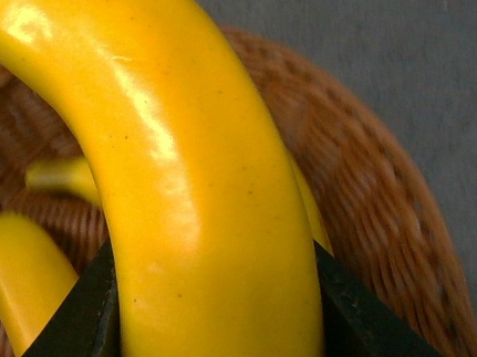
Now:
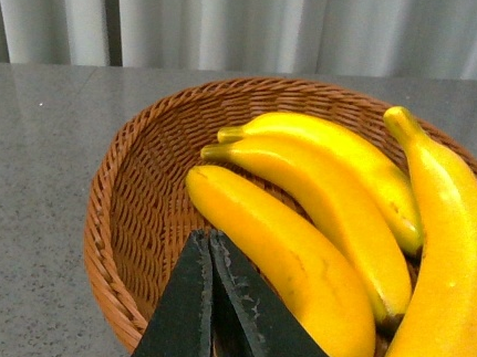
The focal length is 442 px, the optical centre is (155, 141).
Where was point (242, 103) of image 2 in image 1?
hidden
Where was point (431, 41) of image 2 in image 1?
out of view
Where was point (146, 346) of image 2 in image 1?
on the gripper
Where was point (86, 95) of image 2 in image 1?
out of view
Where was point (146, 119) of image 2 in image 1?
out of view
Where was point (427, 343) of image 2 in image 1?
out of view
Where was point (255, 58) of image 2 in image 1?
out of view
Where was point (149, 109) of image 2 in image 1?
out of view
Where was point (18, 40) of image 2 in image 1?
out of view
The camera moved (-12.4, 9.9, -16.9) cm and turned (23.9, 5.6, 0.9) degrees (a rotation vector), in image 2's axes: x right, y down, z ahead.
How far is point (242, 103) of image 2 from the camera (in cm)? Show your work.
Match in image 1: hidden, so can't triangulate
Estimated depth ≈ 42.1 cm
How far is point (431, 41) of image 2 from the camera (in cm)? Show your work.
Match in image 1: out of view, so can't triangulate
Estimated depth ≈ 61.4 cm
